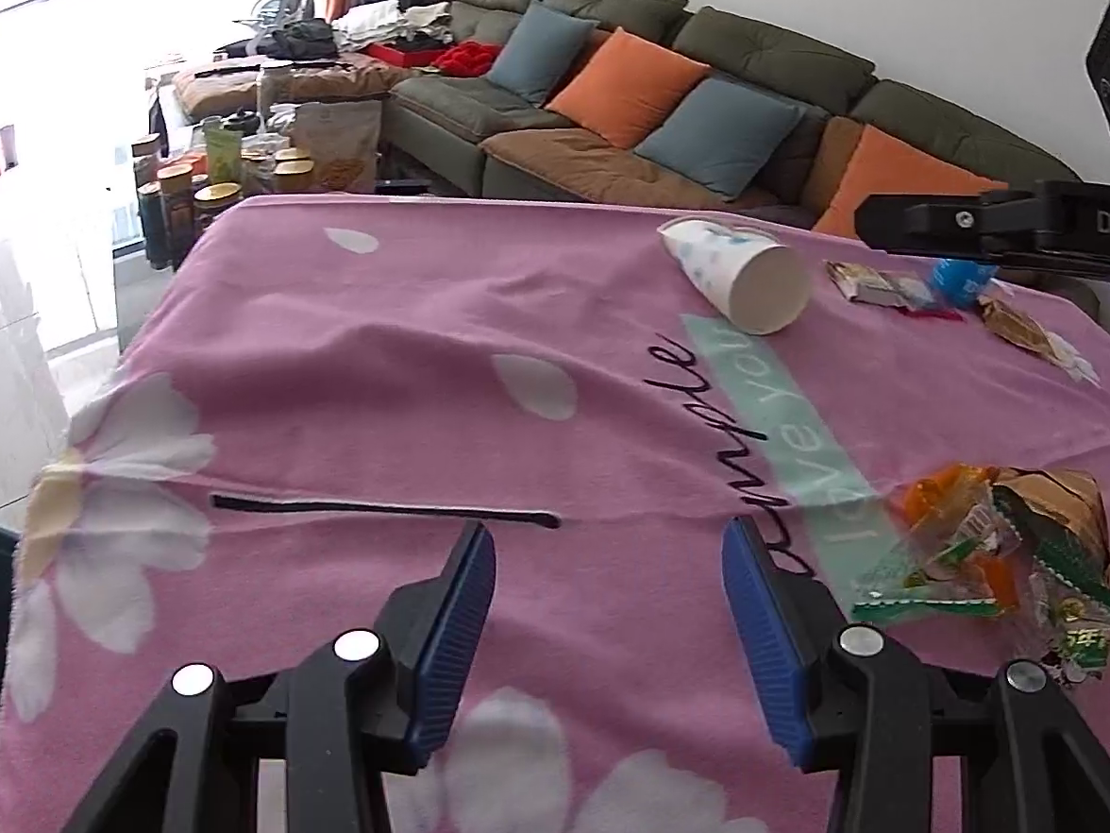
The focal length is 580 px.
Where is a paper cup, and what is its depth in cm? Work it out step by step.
Location: (744, 271)
Endpoints: (705, 295), (766, 234)
Span in pixels = √((766 − 705)² + (295 − 234)²) = 86 px
True span ≈ 4.7 cm
Distance = focal length × true span / span in pixels = 580 × 4.7 / 86 = 31.7 cm
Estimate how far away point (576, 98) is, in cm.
177.4
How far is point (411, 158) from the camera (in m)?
1.971
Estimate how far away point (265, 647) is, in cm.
11.9
